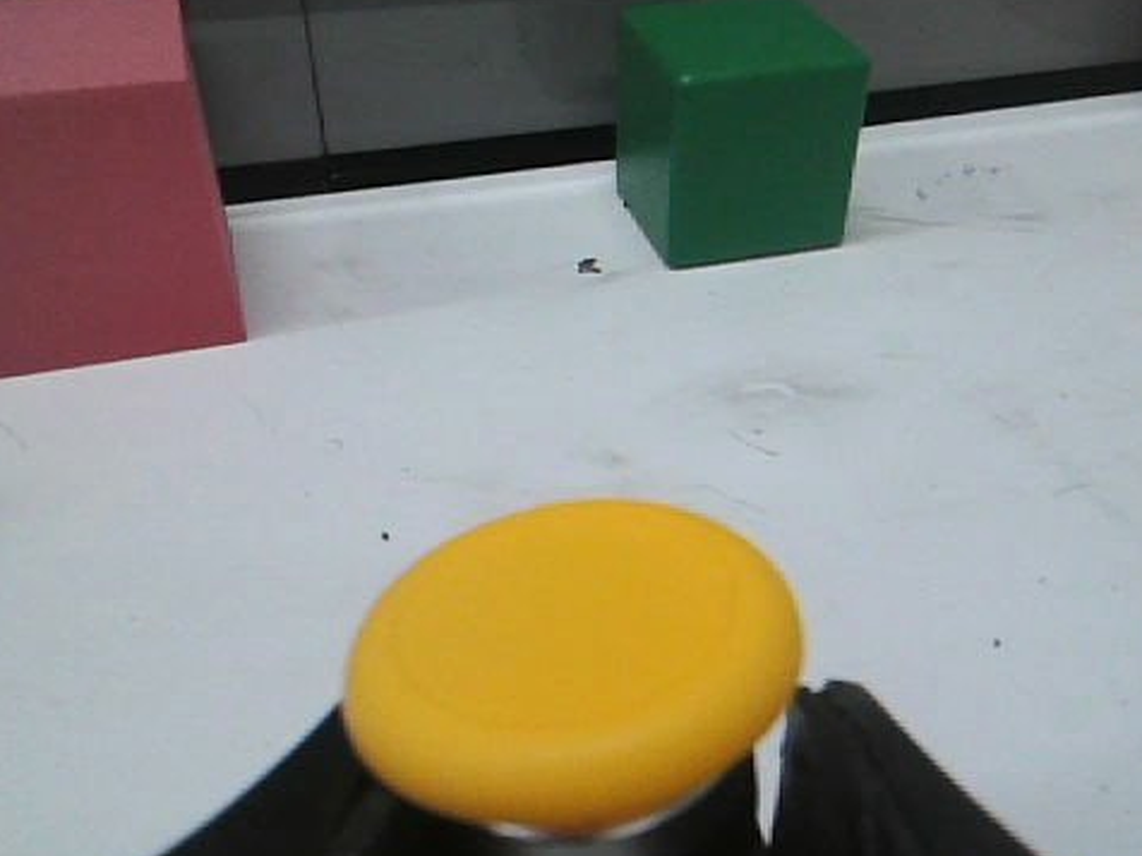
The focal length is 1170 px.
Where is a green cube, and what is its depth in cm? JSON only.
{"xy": [740, 87], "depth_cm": 27.3}
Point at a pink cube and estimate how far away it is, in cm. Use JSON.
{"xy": [37, 147], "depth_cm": 22.9}
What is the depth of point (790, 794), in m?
0.116
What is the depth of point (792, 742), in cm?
11.5
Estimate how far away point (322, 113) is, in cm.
31.9
